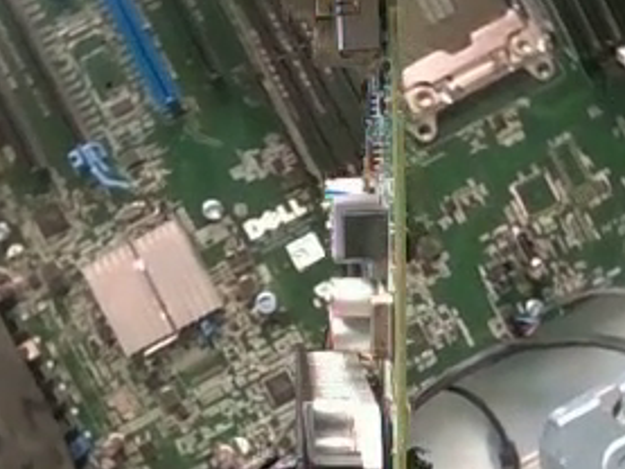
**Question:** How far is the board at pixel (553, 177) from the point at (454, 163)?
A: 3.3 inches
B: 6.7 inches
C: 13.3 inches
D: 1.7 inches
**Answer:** D

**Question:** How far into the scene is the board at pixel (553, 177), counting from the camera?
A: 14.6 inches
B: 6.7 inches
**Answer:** A

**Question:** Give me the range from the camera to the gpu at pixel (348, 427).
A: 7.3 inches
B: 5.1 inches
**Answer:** B

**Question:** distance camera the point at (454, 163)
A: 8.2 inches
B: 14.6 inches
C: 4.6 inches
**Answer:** B

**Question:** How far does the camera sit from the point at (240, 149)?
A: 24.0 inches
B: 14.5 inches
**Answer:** B

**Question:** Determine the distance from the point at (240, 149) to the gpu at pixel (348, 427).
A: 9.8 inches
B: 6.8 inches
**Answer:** A

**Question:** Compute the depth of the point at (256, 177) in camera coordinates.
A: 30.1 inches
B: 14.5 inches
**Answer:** B

